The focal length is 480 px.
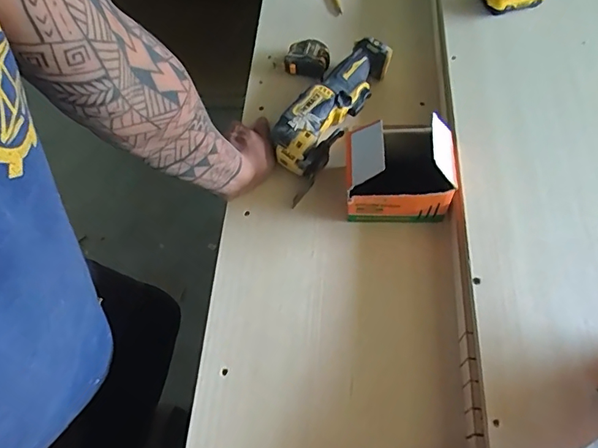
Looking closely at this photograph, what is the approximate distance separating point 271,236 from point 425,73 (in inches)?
13.67

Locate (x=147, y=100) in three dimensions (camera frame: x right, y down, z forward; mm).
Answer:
(-131, -107, 417)

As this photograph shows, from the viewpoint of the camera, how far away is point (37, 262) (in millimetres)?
331

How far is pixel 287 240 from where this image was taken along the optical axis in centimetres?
64.1

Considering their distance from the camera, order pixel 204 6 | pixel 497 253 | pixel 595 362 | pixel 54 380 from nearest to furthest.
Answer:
1. pixel 54 380
2. pixel 595 362
3. pixel 497 253
4. pixel 204 6

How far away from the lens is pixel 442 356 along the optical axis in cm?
56.9

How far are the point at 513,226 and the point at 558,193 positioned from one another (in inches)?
2.78

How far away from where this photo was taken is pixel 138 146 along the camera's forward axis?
0.457 m

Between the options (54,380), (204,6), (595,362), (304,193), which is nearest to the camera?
(54,380)

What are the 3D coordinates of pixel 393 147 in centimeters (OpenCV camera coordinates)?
(11.8, -9.6, 60.5)

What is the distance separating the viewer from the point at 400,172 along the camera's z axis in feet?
1.906

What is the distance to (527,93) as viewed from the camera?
69.2cm

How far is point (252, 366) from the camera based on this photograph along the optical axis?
0.567 m

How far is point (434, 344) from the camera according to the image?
1.893 ft

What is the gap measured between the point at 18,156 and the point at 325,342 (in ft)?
1.319

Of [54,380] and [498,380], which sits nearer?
[54,380]

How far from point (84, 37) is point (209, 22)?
3.727 feet

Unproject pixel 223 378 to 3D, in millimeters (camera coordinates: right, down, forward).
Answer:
(-86, 178, 555)

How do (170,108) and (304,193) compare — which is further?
(304,193)

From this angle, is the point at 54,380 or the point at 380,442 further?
the point at 380,442

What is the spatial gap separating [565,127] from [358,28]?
36.1cm

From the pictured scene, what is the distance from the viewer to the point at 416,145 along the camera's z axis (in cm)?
59.1

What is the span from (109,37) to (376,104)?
531 millimetres
